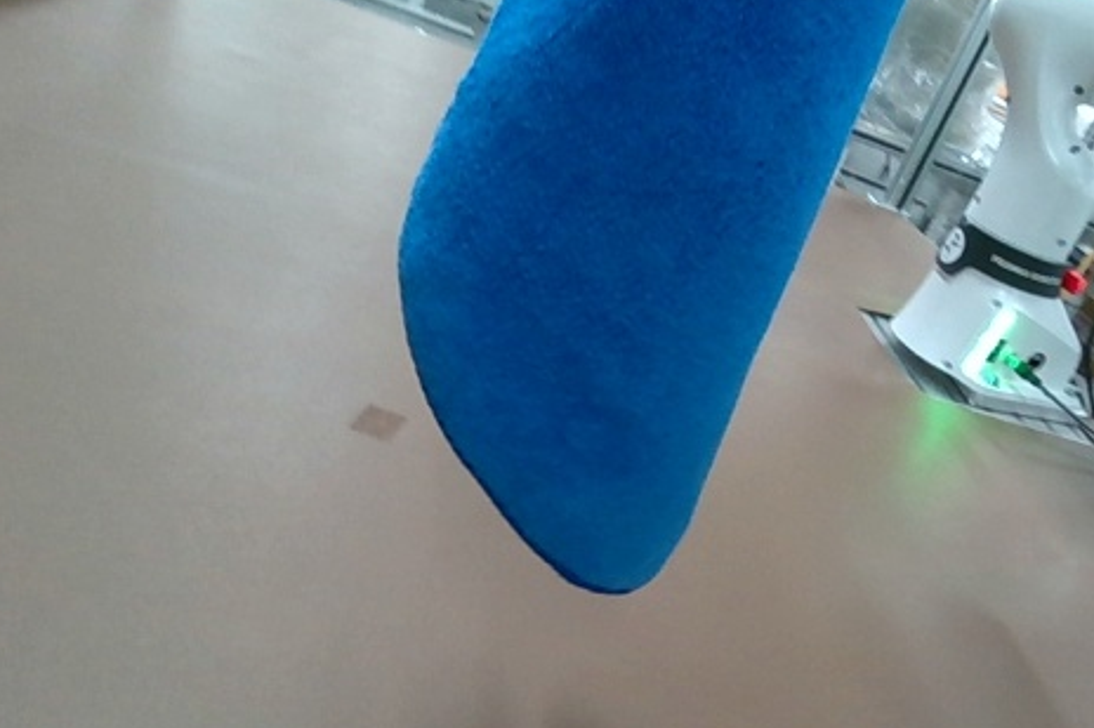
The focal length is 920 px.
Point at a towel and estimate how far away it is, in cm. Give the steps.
Location: (623, 184)
Opposite edges: (459, 93), (805, 236)
Span in the image = √((805 - 459)² + (236 - 93)²) = 374 px
True span ≈ 8.7 cm
Depth = focal length × true span / span in the image = 920 × 8.7 / 374 = 21.4 cm
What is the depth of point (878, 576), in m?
0.57
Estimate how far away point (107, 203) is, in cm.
60.5
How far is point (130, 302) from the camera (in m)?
0.52
